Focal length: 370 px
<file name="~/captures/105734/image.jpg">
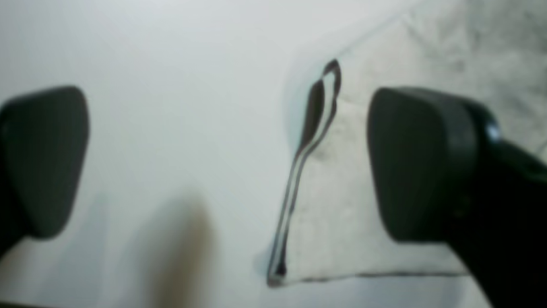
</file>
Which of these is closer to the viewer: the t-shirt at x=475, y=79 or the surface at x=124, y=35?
surface at x=124, y=35
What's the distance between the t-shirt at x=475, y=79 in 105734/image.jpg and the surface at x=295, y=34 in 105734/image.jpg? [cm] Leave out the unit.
18.4
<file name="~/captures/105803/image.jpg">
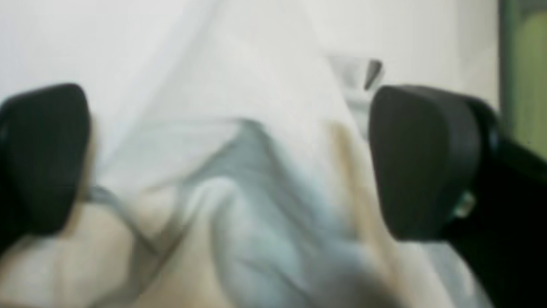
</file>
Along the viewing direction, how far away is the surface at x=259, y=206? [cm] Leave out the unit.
17.2
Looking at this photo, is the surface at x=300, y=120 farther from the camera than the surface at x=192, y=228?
Yes
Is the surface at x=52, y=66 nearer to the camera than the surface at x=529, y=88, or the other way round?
surface at x=52, y=66
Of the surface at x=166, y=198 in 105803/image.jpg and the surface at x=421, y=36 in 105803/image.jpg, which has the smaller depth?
surface at x=166, y=198 in 105803/image.jpg
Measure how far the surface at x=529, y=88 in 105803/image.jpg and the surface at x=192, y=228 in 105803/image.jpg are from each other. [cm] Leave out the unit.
48.3
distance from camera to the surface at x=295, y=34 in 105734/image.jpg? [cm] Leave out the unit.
21.4
